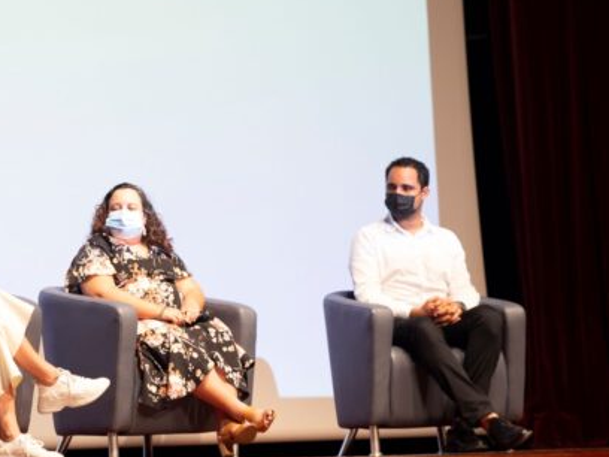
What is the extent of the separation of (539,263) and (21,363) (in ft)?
9.15

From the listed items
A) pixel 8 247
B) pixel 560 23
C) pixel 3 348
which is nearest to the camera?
pixel 3 348

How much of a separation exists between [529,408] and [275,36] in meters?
1.84

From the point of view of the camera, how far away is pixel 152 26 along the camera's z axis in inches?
201

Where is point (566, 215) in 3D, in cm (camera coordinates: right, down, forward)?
(106, -5, 642)

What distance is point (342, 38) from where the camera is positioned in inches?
222

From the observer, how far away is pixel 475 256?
6.06 m

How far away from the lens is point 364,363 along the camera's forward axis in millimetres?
4810

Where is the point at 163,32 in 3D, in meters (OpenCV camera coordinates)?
(-0.47, -0.66, 5.14)

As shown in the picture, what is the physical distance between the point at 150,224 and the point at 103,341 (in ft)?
1.84

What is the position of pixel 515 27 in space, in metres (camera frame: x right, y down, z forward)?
(0.83, -0.80, 6.21)

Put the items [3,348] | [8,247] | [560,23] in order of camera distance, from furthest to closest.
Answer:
[560,23], [8,247], [3,348]

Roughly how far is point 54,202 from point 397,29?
5.46ft

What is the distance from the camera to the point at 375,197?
5649mm

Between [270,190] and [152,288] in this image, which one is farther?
[270,190]

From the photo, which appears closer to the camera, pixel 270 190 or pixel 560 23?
pixel 270 190

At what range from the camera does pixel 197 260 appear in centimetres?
514

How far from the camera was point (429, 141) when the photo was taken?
5884 millimetres

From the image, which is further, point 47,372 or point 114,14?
point 114,14

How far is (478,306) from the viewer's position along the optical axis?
16.6 feet

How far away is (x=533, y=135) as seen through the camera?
6280 millimetres

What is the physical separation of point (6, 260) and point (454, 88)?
7.00 feet

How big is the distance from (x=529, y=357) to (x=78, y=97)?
227 cm
